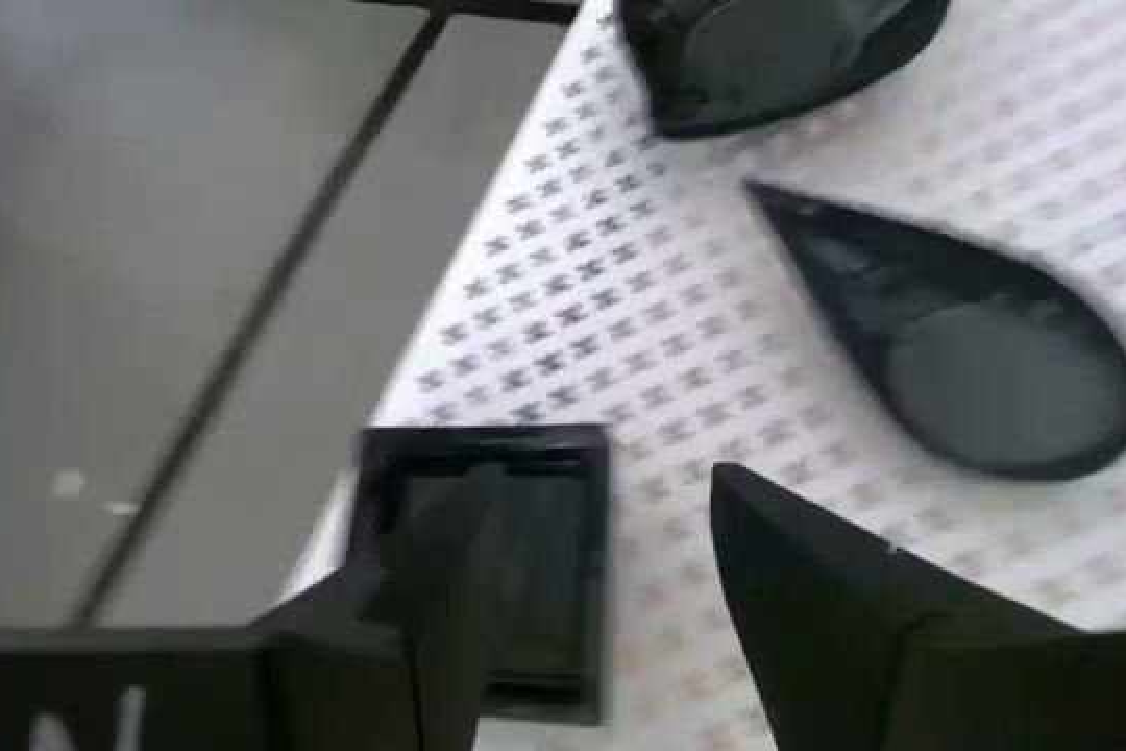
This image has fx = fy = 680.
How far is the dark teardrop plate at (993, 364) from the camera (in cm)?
16.0
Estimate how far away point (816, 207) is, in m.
0.160
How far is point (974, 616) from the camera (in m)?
0.059
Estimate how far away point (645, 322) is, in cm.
18.6
